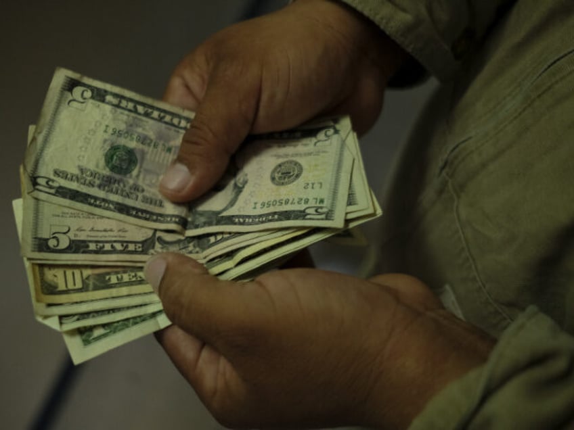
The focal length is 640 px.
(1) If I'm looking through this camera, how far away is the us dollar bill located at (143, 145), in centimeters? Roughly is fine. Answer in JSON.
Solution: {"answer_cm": 30}
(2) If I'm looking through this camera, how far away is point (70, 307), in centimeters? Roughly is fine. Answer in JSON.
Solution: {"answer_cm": 27}
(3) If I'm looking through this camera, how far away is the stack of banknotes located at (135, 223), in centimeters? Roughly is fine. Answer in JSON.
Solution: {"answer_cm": 29}
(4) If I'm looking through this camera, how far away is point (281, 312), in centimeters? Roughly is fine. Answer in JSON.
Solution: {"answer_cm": 22}
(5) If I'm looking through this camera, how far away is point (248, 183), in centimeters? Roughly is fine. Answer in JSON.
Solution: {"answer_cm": 30}
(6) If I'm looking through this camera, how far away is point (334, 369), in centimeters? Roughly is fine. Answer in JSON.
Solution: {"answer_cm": 21}
